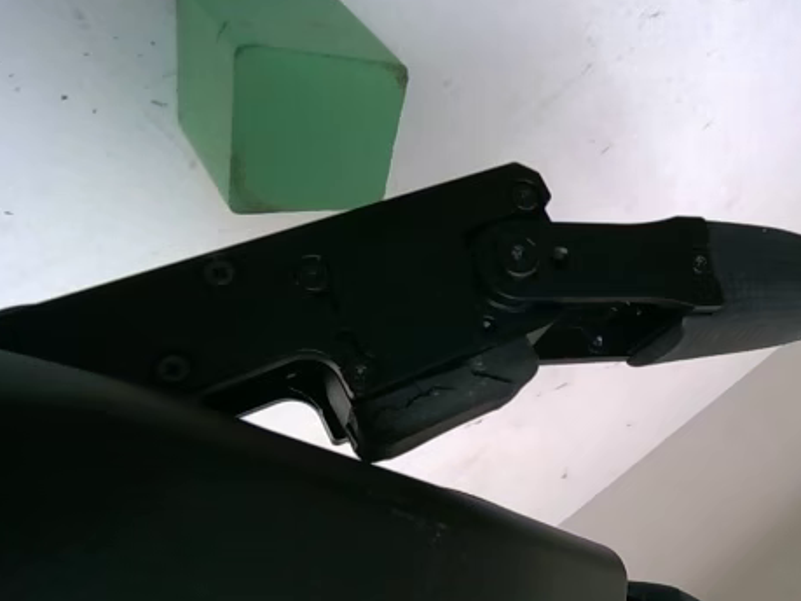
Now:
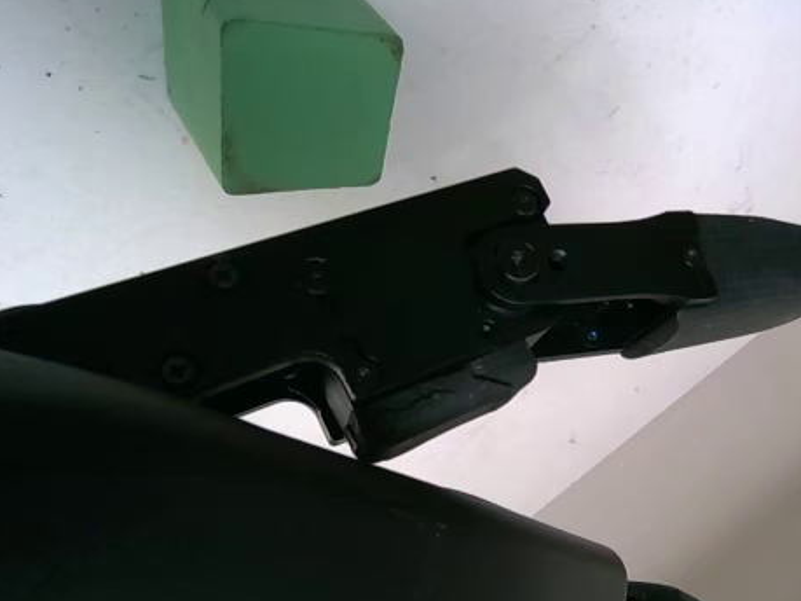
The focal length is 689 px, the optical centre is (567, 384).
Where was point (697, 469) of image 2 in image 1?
[690, 506]
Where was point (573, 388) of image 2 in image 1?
[565, 420]
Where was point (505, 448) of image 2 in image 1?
[498, 480]
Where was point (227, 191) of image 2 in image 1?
[233, 210]
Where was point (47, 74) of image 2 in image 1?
[63, 97]
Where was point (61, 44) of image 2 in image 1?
[79, 69]
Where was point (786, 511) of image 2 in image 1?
[779, 550]
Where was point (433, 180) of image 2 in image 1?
hidden
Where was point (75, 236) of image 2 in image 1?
[81, 255]
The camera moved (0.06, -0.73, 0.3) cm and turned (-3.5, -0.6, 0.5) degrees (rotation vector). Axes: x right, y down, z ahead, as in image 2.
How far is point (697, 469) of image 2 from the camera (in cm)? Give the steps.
Match in image 1: (690, 506)
Lens distortion: small
With the camera's turn undone = (690, 506) rotated by (3.5, 0.6, -0.5) degrees = (697, 462)
Disparity in y = 462 − 469 = -7 px, too small to triangulate
Depth ≈ 86.2 cm
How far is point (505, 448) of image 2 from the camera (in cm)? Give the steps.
Match in image 1: (498, 480)
Lens distortion: small
With the camera's turn undone = (498, 480) rotated by (3.5, 0.6, -0.5) degrees = (506, 438)
Disparity in y = 438 − 448 = -10 px
Pixels from centre = 438 − 384 = 54 px
Depth = (focal length × move down − pixels from centre × move ahead) / disparity = (689 × (-0.73) − 54 × 0.3) / (-10) = (-502.97 − 16.2) / (-10) = -519.17 / (-10) = 51.9 cm
